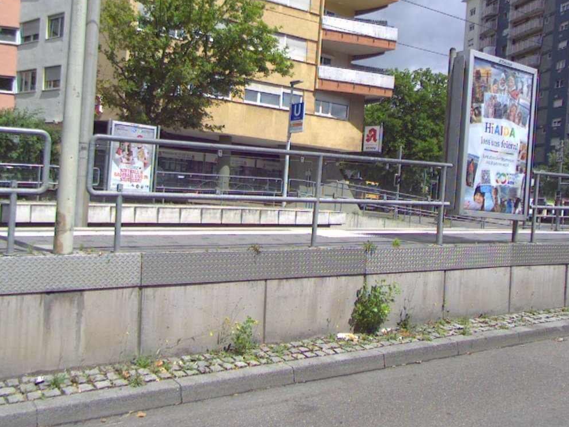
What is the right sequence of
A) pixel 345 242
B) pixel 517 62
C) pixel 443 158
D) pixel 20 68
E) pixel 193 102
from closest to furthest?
pixel 345 242 → pixel 443 158 → pixel 517 62 → pixel 193 102 → pixel 20 68

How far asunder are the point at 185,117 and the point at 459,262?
1974cm

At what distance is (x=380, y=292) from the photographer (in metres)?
5.98

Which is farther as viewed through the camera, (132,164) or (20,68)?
(20,68)

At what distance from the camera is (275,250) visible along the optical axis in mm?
5227

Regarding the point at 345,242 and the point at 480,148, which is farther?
the point at 480,148

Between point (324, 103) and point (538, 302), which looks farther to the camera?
point (324, 103)

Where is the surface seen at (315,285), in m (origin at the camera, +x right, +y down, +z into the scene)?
(0.29, 0.67, 5.52)

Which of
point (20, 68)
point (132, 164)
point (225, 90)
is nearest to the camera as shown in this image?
point (132, 164)

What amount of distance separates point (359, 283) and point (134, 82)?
1920 cm

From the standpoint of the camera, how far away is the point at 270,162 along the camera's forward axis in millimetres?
36472

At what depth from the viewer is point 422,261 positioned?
20.9 ft

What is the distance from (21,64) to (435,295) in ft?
104

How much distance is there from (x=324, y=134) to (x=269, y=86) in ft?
14.5

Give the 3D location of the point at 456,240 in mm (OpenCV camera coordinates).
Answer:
(1957, 299, 6694)

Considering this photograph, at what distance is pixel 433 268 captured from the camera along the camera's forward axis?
6.43 m

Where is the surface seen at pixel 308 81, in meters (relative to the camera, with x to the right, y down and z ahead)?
(1.31, -7.27, 32.59)

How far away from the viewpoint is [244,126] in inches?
1201

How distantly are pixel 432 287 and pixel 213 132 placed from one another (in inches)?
1054

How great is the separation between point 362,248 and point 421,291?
3.33 ft

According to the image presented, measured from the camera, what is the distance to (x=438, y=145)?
6.81m

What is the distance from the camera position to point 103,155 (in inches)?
593

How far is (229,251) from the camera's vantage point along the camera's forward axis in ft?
16.2
